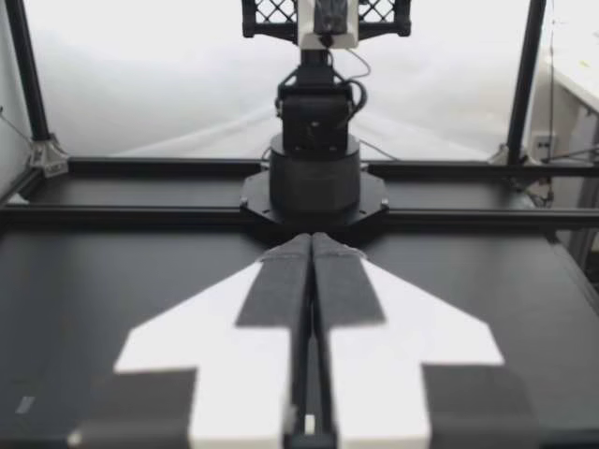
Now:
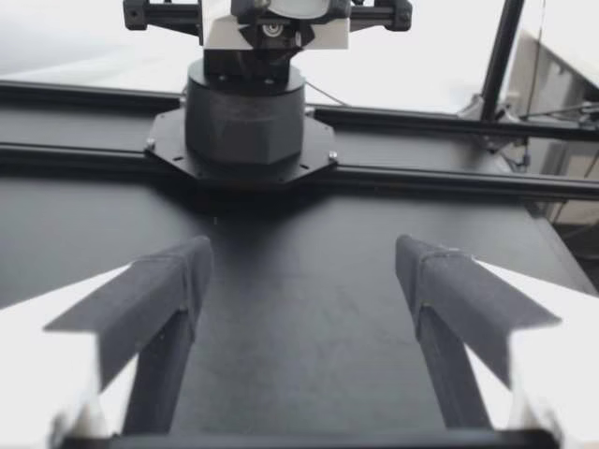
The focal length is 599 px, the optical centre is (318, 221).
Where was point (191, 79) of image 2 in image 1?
[273, 151]
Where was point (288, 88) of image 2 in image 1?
[347, 153]
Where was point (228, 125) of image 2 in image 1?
[303, 184]
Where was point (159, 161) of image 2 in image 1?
[251, 214]
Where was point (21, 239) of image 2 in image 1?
[159, 276]
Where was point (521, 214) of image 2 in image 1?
[541, 242]
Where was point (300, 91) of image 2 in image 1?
[357, 154]
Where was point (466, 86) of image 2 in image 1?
[495, 135]
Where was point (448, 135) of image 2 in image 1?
[481, 179]
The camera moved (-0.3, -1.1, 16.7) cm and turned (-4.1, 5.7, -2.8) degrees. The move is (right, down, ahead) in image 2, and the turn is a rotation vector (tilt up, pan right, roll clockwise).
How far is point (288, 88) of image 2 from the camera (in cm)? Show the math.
Match in image 1: (347, 153)
Lens distortion: small
With the camera's turn undone = (347, 153) rotated by (4.1, -5.7, 2.8) degrees = (292, 109)
Parallax in y = 109 - 88 = 21 px
Pixels from centre = 109 - 221 = -112 px
Depth = (focal length * move down - pixels from centre * move ahead) / parallax = (599 * (-1.1) - (-112) * 16.7) / 21 = (-658.9 - (-1870.4)) / 21 = 1211.5 / 21 = 57.7 cm
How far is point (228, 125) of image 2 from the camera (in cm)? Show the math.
Match in image 1: (303, 184)
Lens distortion: small
With the camera's turn undone = (303, 184) rotated by (4.1, -5.7, 2.8) degrees = (246, 138)
Parallax in x = 246 - 228 = 18 px
Pixels from centre = 246 - 318 = -72 px
Depth = (focal length * move right - pixels from centre * move ahead) / parallax = (599 * (-0.3) - (-72) * 16.7) / 18 = (-179.7 - (-1202.4)) / 18 = 1022.7 / 18 = 56.8 cm
